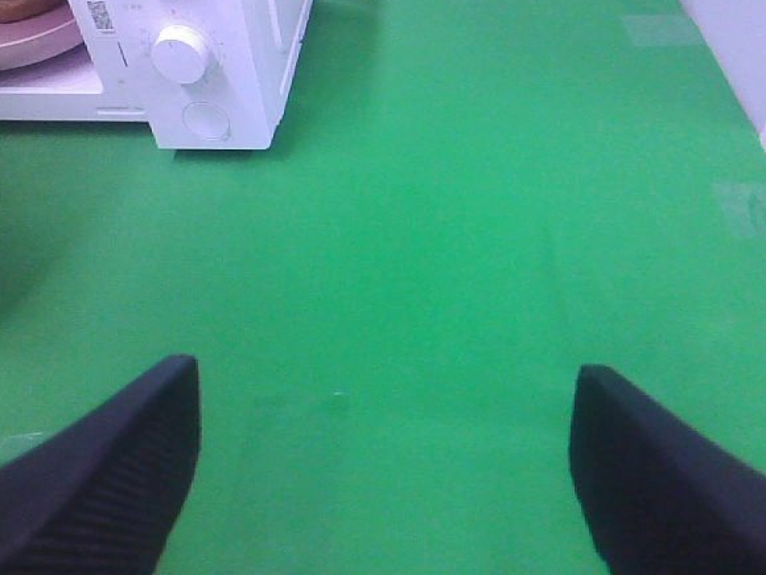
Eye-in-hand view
fingertip-to-microwave near x=234, y=46 displacement (centimetres; positive means right and down and forward):
[-10, -3, 37]
